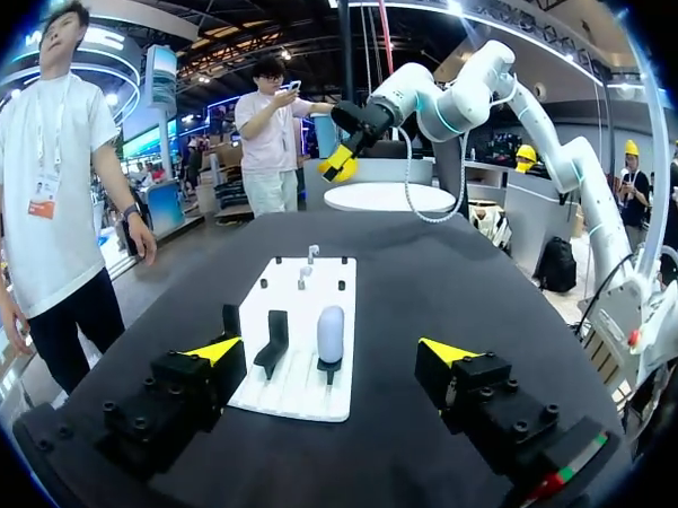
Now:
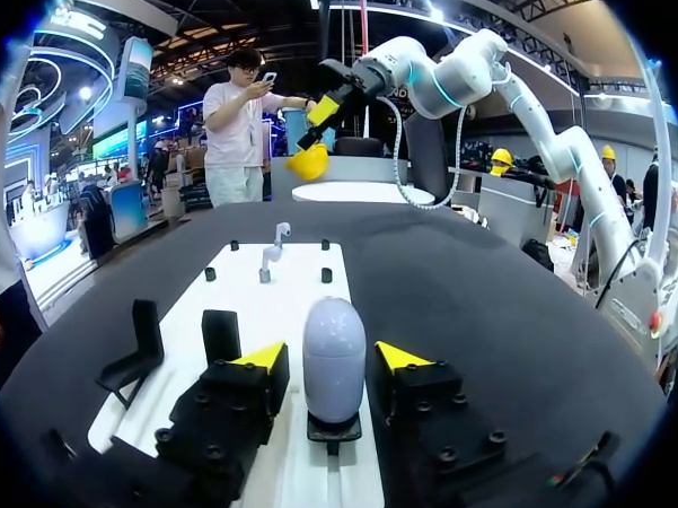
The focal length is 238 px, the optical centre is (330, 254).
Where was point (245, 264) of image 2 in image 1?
[287, 275]
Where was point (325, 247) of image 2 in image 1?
[344, 262]
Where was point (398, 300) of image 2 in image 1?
[388, 304]
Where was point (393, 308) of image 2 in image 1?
[382, 310]
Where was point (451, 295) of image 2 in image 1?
[428, 302]
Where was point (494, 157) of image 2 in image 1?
[519, 153]
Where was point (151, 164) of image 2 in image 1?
[185, 162]
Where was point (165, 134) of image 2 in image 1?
[195, 132]
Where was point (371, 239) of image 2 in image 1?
[382, 253]
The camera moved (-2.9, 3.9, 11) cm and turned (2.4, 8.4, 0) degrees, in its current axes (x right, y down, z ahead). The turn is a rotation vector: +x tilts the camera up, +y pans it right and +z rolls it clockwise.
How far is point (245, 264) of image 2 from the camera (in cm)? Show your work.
In image 1: (287, 275)
Lens distortion: small
With the camera's turn undone = (287, 275) rotated by (-2.4, -8.4, 0) degrees = (249, 286)
Disparity in y = 286 - 264 = 22 px
Pixels from centre = 286 - 254 = 32 px
Depth = (focal length * move down - pixels from centre * move ahead) / disparity = (238 * 3.9 - 32 * 11) / 22 = (928.2 - 352) / 22 = 576.2 / 22 = 26.2 cm
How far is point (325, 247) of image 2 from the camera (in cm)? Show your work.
In image 1: (344, 262)
Lens distortion: small
With the camera's turn undone = (344, 262) rotated by (-2.4, -8.4, 0) degrees = (309, 272)
Disparity in y = 272 - 247 = 25 px
Pixels from centre = 272 - 254 = 18 px
Depth = (focal length * move down - pixels from centre * move ahead) / disparity = (238 * 3.9 - 18 * 11) / 25 = (928.2 - 198) / 25 = 730.2 / 25 = 29.2 cm
